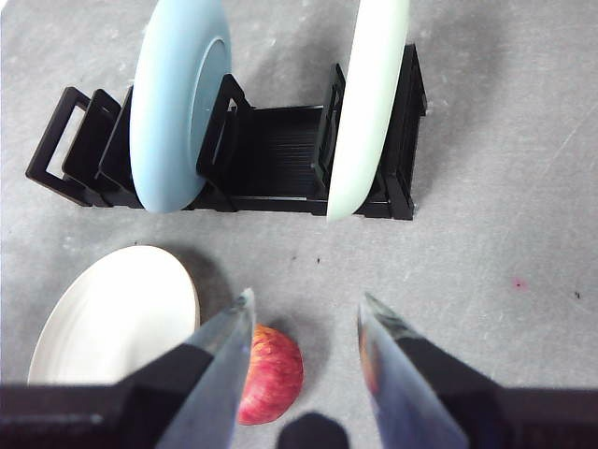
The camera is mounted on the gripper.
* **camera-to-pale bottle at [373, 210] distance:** Not in view.
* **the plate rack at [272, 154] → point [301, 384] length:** 9.1 inches.
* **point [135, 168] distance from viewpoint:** 11.8 inches.
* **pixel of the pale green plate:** [366, 103]
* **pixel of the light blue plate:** [177, 103]
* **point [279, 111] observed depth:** 17.3 inches.
